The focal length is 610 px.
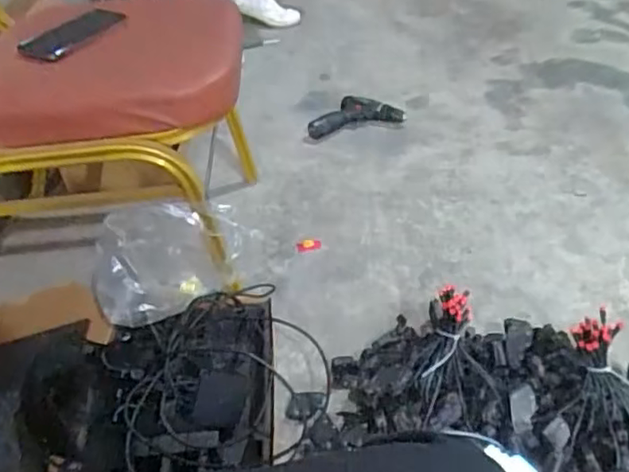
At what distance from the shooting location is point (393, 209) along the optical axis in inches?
53.83

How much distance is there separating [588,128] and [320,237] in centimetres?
81.8

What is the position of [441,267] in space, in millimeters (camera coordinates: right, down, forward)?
(253, 61, 1211)

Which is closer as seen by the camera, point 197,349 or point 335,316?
point 197,349

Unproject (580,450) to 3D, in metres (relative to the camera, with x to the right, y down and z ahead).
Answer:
(0.375, 0.303, 0.862)

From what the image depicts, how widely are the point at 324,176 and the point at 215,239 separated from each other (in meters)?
0.55

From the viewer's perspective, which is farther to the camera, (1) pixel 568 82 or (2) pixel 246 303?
(1) pixel 568 82

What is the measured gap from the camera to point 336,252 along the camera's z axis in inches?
50.41

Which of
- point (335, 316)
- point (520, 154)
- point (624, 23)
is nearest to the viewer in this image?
point (335, 316)

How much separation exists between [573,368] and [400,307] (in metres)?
0.33

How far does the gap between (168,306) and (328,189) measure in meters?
0.56

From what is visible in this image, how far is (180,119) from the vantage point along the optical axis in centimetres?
85.7

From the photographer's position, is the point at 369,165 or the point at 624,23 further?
the point at 624,23

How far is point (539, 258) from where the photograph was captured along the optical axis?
1208 mm

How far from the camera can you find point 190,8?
3.665 ft

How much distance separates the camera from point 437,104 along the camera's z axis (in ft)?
5.72

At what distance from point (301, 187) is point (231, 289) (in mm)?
501

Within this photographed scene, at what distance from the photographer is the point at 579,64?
1873 mm

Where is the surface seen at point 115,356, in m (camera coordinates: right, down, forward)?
(-0.295, 0.179, 0.956)

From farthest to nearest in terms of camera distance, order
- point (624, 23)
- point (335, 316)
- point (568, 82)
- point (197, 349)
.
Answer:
point (624, 23), point (568, 82), point (335, 316), point (197, 349)

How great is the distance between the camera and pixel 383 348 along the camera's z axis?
3.339 feet

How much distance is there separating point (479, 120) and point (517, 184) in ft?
1.06

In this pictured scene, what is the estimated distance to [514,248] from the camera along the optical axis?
4.058 feet
